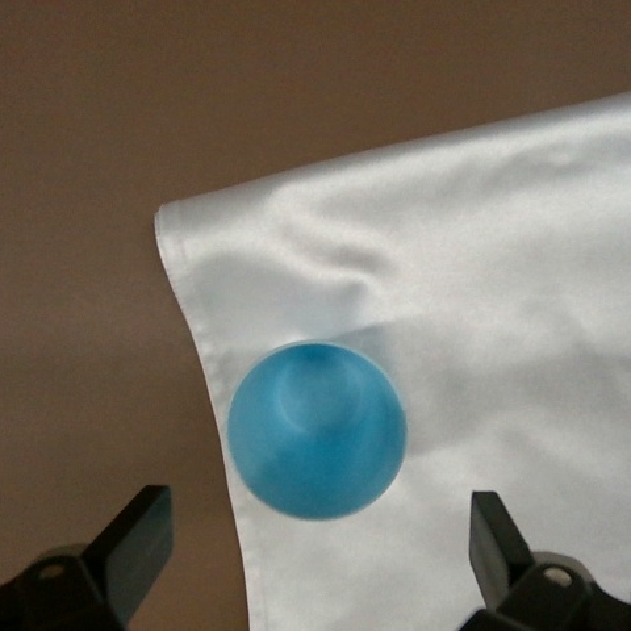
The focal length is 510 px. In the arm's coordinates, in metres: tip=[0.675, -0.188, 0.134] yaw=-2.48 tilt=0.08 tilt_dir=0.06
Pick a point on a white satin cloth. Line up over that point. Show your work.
White satin cloth: pixel (552, 276)
Going straight down, the gripper lands at: (351, 420)
Offset right in the picture ~ 0.112 m
Offset up in the picture ~ 0.080 m
Picture right, in the arm's axes = (cos(yaw), sin(yaw)) = (cos(-2.48), sin(-2.48)) = (-0.789, -0.614)
Picture up, in the arm's axes = (-sin(yaw), cos(yaw)) = (0.614, -0.789)
Move = offset right * picture right + offset up * picture up = 0.112 * (-0.789, -0.614) + 0.080 * (0.614, -0.789) = (-0.039, -0.132) m
New position = tip + move = (0.675, -0.188) + (-0.039, -0.132) = (0.636, -0.320) m
Length of the move = sqrt((-0.039)**2 + (-0.132)**2) = 0.138 m
Already lined up (within 0.02 m)? 0.138 >= 0.02, so no
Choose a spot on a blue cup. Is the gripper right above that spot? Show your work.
Blue cup: pixel (316, 426)
Going straight down, the gripper lands at: (351, 420)
Offset right in the picture ~ -0.022 m
Offset up in the picture ~ -0.003 m
Picture right, in the arm's axes = (cos(yaw), sin(yaw)) = (cos(-2.48), sin(-2.48)) = (-0.789, -0.614)
Picture up, in the arm's axes = (-sin(yaw), cos(yaw)) = (0.614, -0.789)
Move = offset right * picture right + offset up * picture up = -0.022 * (-0.789, -0.614) + (-0.003) * (0.614, -0.789) = (0.016, 0.016) m
New position = tip + move = (0.675, -0.188) + (0.016, 0.016) = (0.691, -0.172) m
Length of the move = sqrt(0.016**2 + 0.016**2) = 0.023 m
Lined up (within 0.02 m)? 0.023 >= 0.02, so no
